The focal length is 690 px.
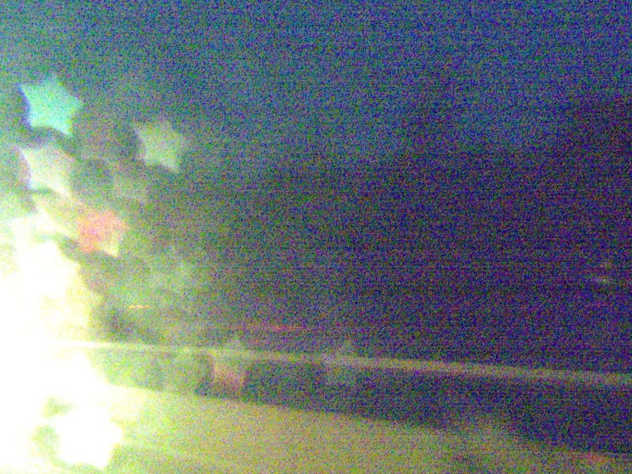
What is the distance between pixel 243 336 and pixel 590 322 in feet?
65.2

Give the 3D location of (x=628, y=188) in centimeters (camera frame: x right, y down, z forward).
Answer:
(1424, -212, 3062)

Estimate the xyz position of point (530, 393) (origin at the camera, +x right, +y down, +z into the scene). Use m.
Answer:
(1.61, 1.14, 4.96)

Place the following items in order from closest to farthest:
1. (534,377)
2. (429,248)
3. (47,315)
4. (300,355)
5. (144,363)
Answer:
(534,377)
(300,355)
(144,363)
(429,248)
(47,315)

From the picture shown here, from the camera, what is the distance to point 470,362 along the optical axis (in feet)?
17.6

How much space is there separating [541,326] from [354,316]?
1277cm

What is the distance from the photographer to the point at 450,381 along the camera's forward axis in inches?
216

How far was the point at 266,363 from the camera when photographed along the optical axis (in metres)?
7.11

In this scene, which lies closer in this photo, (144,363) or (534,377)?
(534,377)

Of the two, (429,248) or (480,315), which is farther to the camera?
(429,248)

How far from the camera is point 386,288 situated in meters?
43.2

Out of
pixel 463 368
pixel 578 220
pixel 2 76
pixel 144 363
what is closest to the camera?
pixel 2 76

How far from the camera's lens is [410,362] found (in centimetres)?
578

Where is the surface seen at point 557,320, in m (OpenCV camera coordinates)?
(10.37, 3.48, 28.65)

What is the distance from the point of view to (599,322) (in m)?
25.5

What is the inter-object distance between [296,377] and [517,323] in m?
22.5

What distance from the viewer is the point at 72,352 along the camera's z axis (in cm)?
1006

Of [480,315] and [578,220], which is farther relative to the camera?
[578,220]

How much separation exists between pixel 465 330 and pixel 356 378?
23.9 m

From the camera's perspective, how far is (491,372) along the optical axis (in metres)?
5.21

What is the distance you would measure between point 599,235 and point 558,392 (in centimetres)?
3636

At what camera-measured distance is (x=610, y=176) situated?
106 feet

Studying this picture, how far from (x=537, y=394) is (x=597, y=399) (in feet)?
1.53
